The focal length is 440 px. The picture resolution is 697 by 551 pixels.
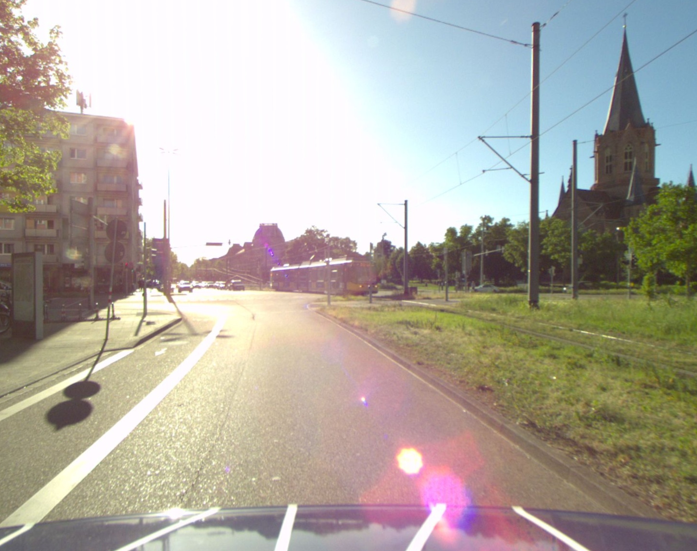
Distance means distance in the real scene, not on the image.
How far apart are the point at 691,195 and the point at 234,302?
23.4 meters

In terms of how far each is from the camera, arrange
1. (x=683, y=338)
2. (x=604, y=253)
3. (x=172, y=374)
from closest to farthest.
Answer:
(x=172, y=374) → (x=683, y=338) → (x=604, y=253)

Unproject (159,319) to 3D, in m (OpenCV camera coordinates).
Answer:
(-8.18, 1.86, 17.82)

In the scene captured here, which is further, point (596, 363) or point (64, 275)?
point (64, 275)

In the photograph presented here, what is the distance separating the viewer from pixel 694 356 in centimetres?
1004

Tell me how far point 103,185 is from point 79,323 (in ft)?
128

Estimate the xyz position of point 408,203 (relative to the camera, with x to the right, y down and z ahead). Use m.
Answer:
(4.16, -5.35, 33.63)

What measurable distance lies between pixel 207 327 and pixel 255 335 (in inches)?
127

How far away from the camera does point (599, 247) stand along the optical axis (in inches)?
3399

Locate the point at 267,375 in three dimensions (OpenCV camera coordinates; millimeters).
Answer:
(-1502, 1771, 7626)

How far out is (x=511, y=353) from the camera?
383 inches

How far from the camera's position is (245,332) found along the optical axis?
45.0ft

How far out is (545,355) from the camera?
377 inches

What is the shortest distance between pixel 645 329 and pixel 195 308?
65.0ft

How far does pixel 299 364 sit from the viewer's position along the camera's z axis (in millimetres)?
8543

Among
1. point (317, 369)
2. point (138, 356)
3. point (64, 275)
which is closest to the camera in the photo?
point (317, 369)

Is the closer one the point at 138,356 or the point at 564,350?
the point at 138,356

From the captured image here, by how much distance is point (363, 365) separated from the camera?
8.72m

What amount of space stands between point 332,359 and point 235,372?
229 centimetres

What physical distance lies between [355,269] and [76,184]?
1376 inches

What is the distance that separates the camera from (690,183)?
53.7 ft

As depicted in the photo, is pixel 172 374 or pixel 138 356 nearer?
pixel 172 374

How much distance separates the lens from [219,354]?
383 inches
